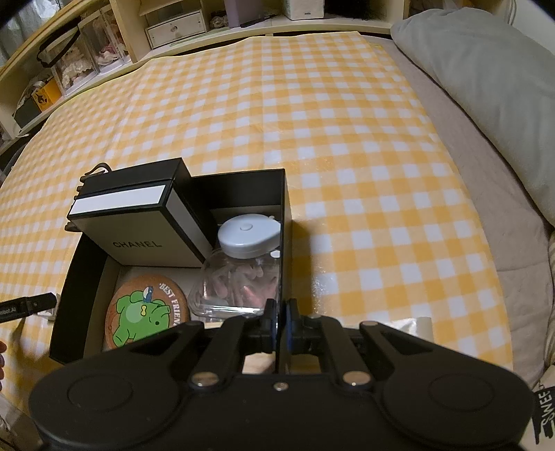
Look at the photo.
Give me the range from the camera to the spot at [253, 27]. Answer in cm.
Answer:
45.9 cm
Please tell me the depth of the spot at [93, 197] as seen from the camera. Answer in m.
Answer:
0.167 m
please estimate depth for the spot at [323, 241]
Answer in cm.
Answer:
22.7 cm
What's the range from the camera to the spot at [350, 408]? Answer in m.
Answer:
0.045 m
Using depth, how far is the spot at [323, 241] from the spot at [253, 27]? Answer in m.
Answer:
0.570 m
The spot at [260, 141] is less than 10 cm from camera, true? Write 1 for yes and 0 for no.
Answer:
0
